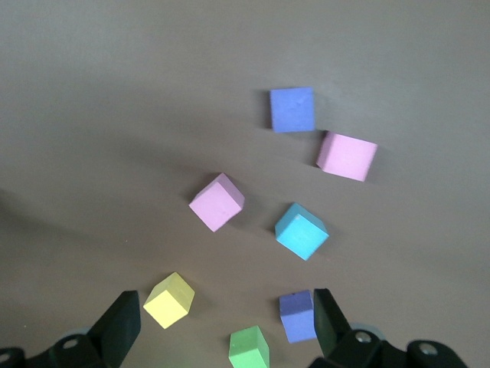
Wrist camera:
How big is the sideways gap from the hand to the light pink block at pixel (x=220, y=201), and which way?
Maybe 3 cm left.
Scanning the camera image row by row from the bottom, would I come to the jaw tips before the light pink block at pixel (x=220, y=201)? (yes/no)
Yes.
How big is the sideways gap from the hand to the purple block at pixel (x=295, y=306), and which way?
Maybe 10 cm right.
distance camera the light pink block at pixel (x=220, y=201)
Its depth is about 47 cm.
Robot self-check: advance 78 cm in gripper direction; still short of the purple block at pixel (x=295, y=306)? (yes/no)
No.
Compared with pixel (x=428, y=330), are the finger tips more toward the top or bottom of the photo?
The finger tips are closer to the top edge than pixel (x=428, y=330).
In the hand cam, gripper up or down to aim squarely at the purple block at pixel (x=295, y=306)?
Move the hand down.
